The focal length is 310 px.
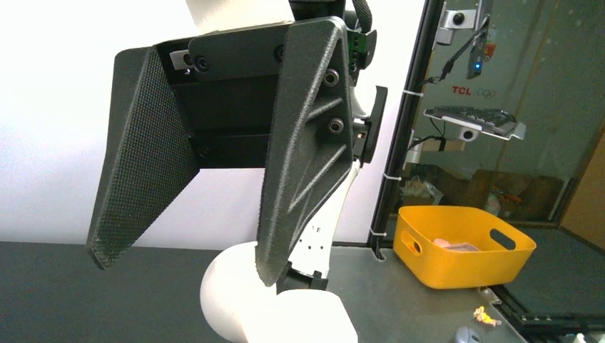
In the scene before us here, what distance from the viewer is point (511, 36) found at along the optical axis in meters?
2.474

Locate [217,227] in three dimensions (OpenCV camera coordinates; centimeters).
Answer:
(-21.7, 13.3, 77.3)

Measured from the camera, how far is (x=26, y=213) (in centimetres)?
68.9

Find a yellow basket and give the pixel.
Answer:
(464, 246)

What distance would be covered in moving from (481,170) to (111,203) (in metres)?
3.328

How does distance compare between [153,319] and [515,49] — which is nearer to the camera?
[153,319]

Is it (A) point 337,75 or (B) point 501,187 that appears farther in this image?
(B) point 501,187

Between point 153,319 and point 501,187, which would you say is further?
point 501,187

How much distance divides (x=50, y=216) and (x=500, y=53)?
9.960ft

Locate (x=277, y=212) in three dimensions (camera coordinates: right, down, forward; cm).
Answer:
(-0.9, 1.2, 10.0)

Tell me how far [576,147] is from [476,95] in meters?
1.274

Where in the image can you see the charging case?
(236, 308)

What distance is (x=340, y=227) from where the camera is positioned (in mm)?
835

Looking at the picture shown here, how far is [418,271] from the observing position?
72.9 cm

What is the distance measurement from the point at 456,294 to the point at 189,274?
23.61 inches

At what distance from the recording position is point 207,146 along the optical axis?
166 mm

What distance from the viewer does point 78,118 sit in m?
0.639

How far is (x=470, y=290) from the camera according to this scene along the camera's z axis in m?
0.729

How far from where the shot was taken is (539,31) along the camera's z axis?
2.494m
